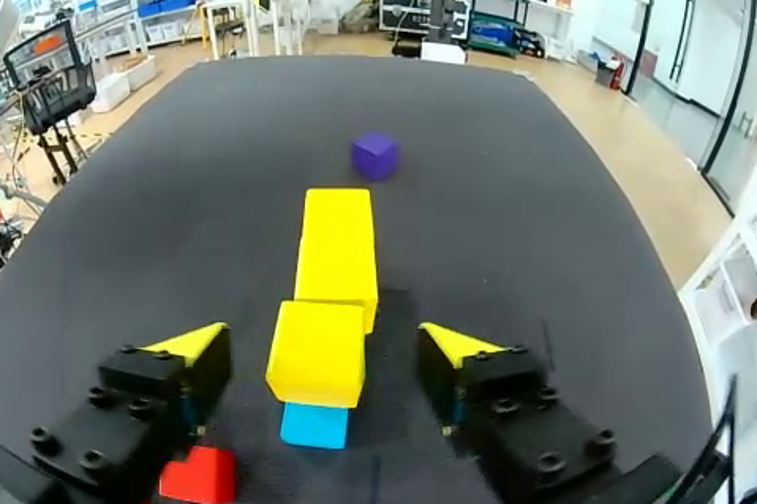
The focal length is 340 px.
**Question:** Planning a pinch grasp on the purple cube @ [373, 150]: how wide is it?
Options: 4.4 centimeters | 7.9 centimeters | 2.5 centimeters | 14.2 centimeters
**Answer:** 4.4 centimeters

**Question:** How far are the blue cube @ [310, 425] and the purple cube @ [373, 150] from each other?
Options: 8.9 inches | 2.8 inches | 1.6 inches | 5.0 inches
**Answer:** 8.9 inches

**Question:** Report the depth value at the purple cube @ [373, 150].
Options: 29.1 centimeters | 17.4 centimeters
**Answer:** 29.1 centimeters

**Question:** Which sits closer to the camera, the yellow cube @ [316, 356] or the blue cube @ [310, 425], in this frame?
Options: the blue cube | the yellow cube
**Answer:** the yellow cube

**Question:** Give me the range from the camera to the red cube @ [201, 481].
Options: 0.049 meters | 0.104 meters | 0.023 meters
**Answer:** 0.104 meters

